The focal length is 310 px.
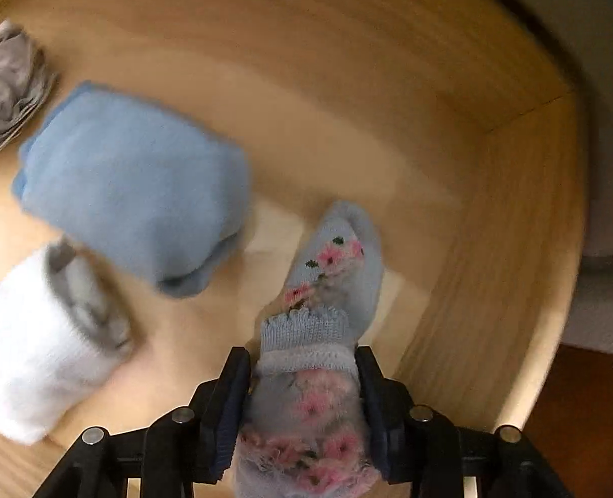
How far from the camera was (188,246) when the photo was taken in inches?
3.95

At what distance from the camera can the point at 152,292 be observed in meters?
0.127

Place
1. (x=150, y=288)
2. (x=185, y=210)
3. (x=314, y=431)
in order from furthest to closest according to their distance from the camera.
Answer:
(x=150, y=288)
(x=185, y=210)
(x=314, y=431)

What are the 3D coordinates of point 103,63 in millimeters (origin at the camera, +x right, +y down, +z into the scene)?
(-114, -111, 126)

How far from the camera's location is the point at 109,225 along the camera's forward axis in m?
0.096

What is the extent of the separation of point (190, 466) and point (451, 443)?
6.3cm

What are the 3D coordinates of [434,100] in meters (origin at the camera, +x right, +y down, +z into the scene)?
(0.079, -0.093, 0.165)

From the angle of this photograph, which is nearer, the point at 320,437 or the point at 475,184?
the point at 320,437

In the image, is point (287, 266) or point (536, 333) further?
point (287, 266)

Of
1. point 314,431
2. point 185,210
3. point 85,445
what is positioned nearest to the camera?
point 85,445

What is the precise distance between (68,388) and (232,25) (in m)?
0.200

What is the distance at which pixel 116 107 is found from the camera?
0.307ft

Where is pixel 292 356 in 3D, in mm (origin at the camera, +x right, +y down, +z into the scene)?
(-4, 34, 95)

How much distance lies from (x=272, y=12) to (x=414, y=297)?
0.186 metres

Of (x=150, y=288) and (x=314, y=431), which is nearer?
(x=314, y=431)

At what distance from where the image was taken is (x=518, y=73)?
11.6cm

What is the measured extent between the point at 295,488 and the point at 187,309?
9.0 centimetres

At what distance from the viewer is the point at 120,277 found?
124 mm

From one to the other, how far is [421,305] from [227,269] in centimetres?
9.9

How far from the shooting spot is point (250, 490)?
7.8cm

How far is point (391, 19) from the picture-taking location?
0.130 meters

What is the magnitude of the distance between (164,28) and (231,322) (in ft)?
0.564

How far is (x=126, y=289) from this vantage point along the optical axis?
125 millimetres
